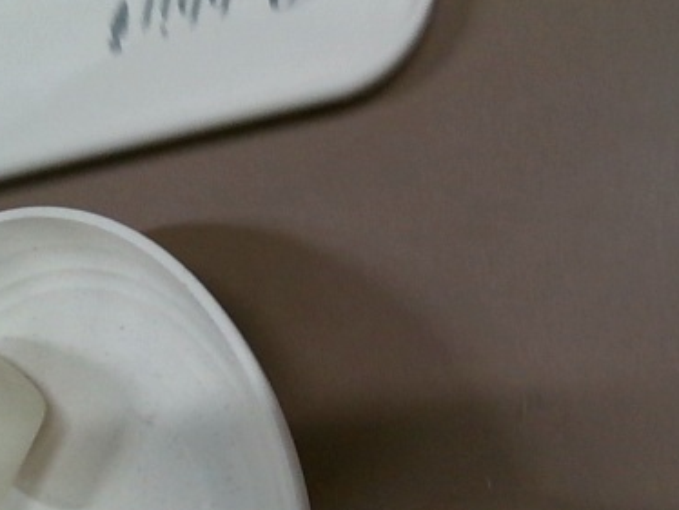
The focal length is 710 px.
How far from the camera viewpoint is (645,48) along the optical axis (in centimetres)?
18.7

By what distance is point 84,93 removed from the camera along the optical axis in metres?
0.246

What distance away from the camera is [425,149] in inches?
8.11

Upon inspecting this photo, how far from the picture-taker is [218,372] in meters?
0.184

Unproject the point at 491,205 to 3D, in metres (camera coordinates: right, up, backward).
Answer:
(0.043, 0.014, -0.198)

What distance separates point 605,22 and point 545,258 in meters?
0.065

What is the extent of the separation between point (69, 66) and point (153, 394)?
125mm

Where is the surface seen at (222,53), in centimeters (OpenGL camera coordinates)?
(-3.7, 6.3, -22.8)

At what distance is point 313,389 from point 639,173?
111mm

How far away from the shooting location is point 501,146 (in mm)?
198

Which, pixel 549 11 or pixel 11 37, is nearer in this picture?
pixel 549 11

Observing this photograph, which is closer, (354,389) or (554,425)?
(554,425)

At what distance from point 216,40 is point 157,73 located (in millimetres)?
24

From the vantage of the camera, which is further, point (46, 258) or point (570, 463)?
point (46, 258)

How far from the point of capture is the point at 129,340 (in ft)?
0.643

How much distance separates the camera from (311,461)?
8.24 inches

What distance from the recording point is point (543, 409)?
0.188 metres

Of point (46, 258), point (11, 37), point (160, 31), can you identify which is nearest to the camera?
point (46, 258)

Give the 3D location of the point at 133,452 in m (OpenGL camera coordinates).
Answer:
(-0.058, -0.056, -0.195)

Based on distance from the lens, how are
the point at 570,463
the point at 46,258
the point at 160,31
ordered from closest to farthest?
1. the point at 570,463
2. the point at 46,258
3. the point at 160,31

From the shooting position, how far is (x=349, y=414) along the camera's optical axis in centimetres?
20.7

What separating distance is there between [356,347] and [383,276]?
23 millimetres
